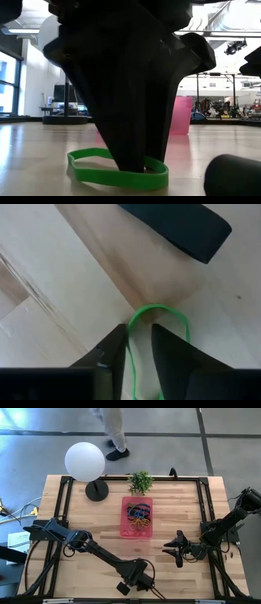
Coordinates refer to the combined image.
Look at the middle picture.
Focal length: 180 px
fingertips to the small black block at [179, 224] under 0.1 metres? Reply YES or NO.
YES

